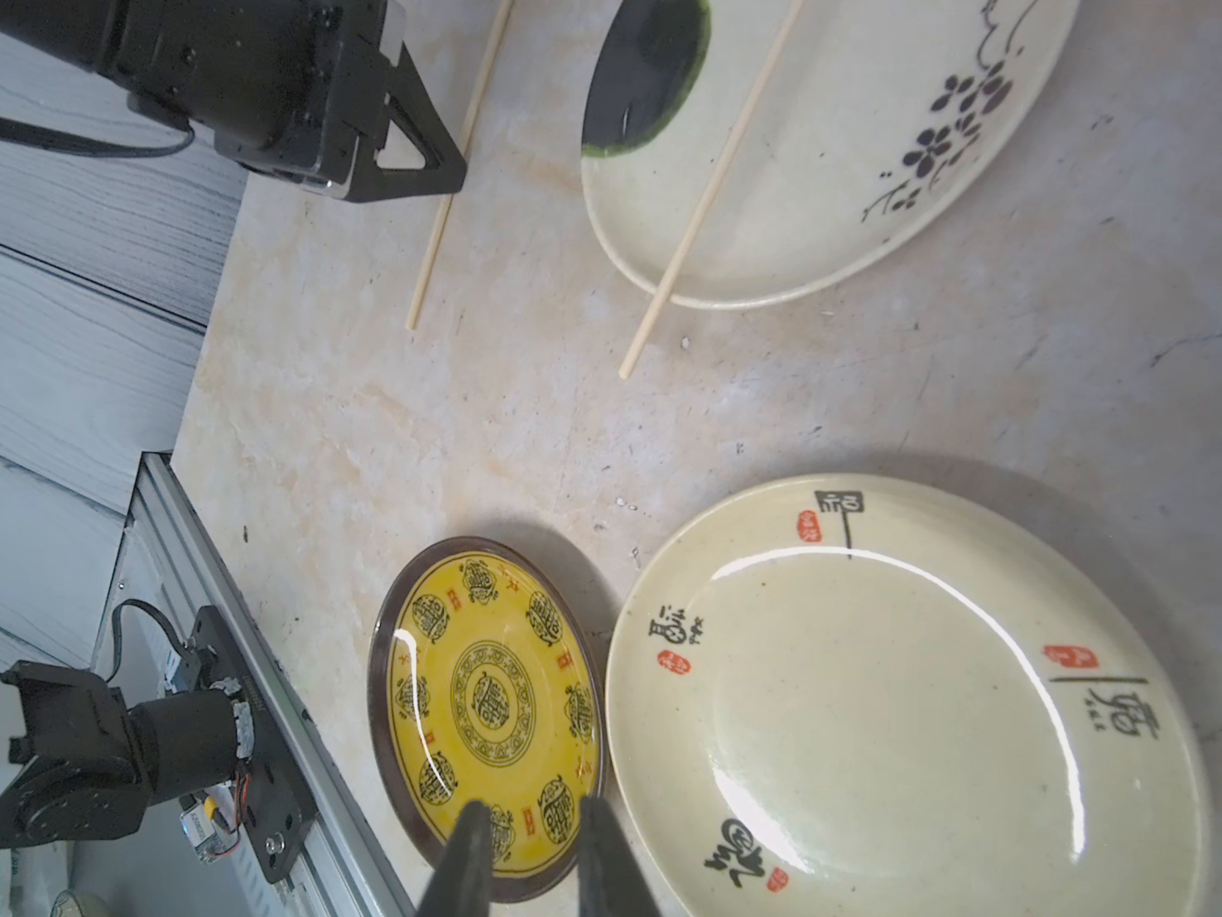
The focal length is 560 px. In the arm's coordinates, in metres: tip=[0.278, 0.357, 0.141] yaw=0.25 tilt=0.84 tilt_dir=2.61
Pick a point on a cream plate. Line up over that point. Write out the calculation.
Cream plate: at (896, 712)
Going straight down, the gripper lands at: (766, 680)
Gap right in the picture ≈ 0.037 m
Gap up in the picture ≈ -0.004 m
Picture right, in the arm's axes = (cos(yaw), sin(yaw)) = (cos(0.25), sin(0.25)) = (0.969, 0.247)
Picture up, in the arm's axes = (-sin(yaw), cos(yaw)) = (-0.247, 0.969)
Move = gap right * picture right + gap up * picture up = 0.037 * (0.969, 0.247) + (-0.004) * (-0.247, 0.969) = (0.037, 0.005) m
Goal = tip + move = (0.278, 0.357) + (0.037, 0.005) = (0.315, 0.362) m
Distance to move = sqrt(0.037^2 + 0.005^2) = 0.037 m
Already lined up (within 0.02 m)? 0.037 >= 0.02, so no
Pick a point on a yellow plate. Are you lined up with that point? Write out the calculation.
Yellow plate: at (485, 646)
Going straight down, the gripper lands at: (766, 680)
Gap right in the picture ≈ -0.133 m
Gap up in the picture ≈ -0.003 m
Picture right, in the arm's axes = (cos(yaw), sin(yaw)) = (cos(0.25), sin(0.25)) = (0.969, 0.247)
Picture up, in the arm's axes = (-sin(yaw), cos(yaw)) = (-0.247, 0.969)
Move = gap right * picture right + gap up * picture up = -0.133 * (0.969, 0.247) + (-0.003) * (-0.247, 0.969) = (-0.128, -0.036) m
Goal = tip + move = (0.278, 0.357) + (-0.128, -0.036) = (0.150, 0.321) m
Distance to move = sqrt((-0.128)^2 + (-0.036)^2) = 0.133 m
Lined up (within 0.02 m)? 0.133 >= 0.02, so no
